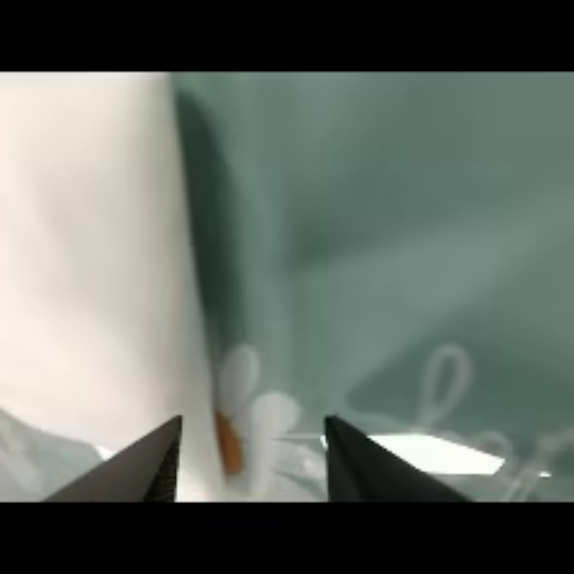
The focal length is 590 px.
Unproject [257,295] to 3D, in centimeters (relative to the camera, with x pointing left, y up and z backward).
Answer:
(-0.2, 0.7, -16.8)

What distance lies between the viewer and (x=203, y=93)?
14.6cm

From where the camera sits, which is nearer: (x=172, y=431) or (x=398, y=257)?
(x=398, y=257)

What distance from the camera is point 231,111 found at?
14.2cm

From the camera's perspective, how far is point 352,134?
12.3 cm

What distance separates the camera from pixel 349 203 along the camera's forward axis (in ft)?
0.431

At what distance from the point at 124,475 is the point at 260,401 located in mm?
61

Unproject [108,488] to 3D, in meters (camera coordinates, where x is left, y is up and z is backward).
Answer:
(0.032, -0.039, -0.136)

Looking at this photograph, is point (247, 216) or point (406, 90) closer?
point (406, 90)

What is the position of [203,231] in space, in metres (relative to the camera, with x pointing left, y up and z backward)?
(0.013, 0.025, -0.170)

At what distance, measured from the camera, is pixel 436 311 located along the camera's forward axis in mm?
129

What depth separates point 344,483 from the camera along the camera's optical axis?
17.0 cm

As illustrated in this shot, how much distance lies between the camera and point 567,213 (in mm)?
101

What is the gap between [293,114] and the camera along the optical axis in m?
0.130

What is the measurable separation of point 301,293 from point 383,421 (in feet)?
0.134

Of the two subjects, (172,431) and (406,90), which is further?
(172,431)

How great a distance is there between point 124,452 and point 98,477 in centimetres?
1.8

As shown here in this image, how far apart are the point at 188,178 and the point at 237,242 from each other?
0.074ft

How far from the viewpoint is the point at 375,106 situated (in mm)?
116

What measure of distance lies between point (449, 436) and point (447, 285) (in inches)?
1.64
